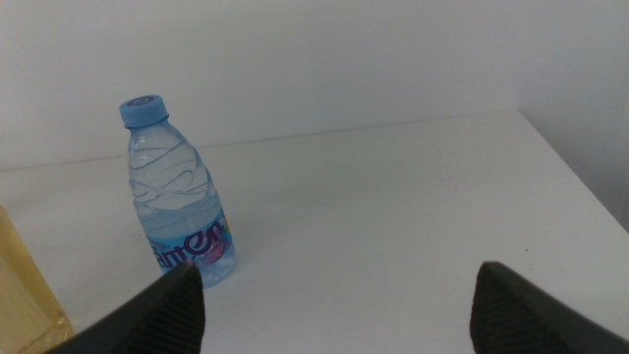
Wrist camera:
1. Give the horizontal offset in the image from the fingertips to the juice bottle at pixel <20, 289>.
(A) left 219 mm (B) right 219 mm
A
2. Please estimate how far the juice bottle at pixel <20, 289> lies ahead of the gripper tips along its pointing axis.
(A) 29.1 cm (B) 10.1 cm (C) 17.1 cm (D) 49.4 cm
C
